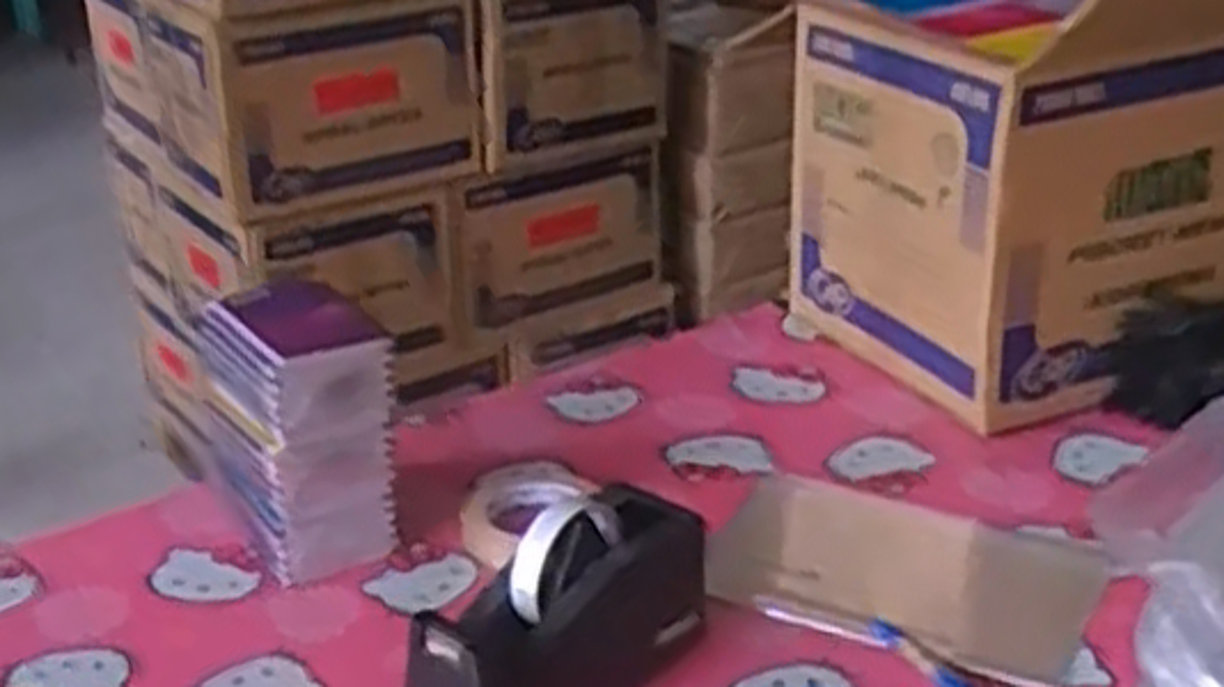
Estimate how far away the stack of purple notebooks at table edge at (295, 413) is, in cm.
107.2
